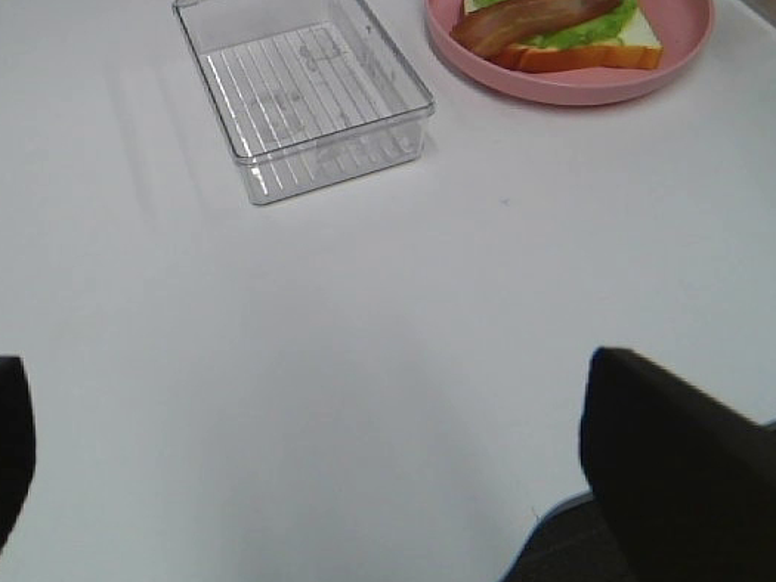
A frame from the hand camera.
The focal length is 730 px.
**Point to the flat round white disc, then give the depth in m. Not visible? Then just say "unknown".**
unknown

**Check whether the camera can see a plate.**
Yes

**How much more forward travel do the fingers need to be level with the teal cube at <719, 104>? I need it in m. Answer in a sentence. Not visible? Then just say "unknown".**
unknown

